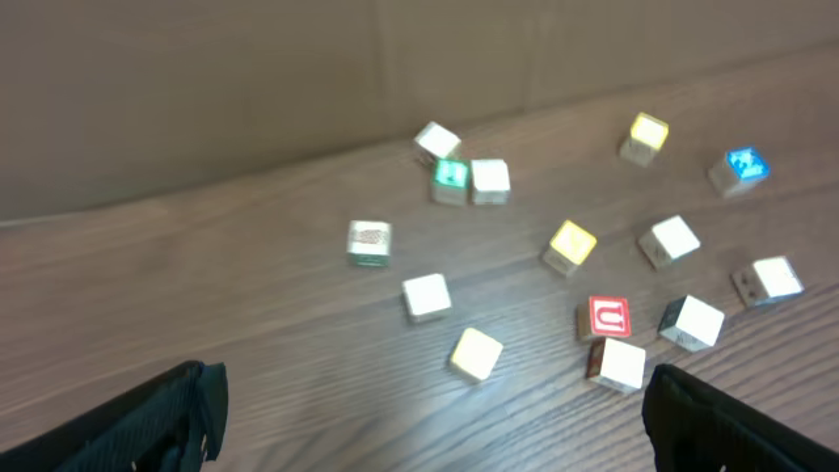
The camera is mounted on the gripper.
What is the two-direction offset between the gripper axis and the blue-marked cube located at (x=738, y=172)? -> Right 0.292 m and down 0.045 m.
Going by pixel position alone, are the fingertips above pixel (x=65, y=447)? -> Yep.
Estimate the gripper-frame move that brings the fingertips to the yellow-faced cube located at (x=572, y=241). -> Right 0.128 m, down 0.089 m and forward 0.250 m.
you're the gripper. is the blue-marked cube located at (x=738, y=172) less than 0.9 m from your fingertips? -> Yep.
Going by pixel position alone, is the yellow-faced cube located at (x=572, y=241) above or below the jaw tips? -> Above.
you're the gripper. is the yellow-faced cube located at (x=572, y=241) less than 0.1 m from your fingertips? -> Nope.
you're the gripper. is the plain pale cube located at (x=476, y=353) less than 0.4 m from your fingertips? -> Yep.
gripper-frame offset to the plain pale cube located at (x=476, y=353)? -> Right 0.042 m, down 0.147 m and forward 0.178 m.
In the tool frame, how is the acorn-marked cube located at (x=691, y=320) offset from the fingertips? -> Right 0.212 m, down 0.132 m and forward 0.198 m.
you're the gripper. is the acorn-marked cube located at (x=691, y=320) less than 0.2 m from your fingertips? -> Nope.
